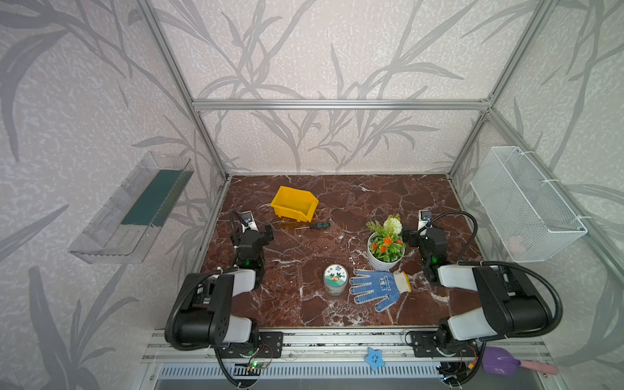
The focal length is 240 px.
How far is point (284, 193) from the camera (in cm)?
109.6
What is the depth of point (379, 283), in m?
0.88
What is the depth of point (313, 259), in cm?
94.5
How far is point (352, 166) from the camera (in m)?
1.25
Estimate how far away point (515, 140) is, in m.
0.83
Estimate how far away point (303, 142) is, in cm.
113.5
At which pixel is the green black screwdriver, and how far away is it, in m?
(320, 225), 1.019 m
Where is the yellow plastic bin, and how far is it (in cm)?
(288, 202), 109.2 cm
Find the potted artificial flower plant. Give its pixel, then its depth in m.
(386, 249), 0.775 m
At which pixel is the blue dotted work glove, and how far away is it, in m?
(374, 285), 0.874 m
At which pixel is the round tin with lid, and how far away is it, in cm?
(335, 275), 81.1 cm
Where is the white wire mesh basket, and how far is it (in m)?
(539, 224), 0.627 m
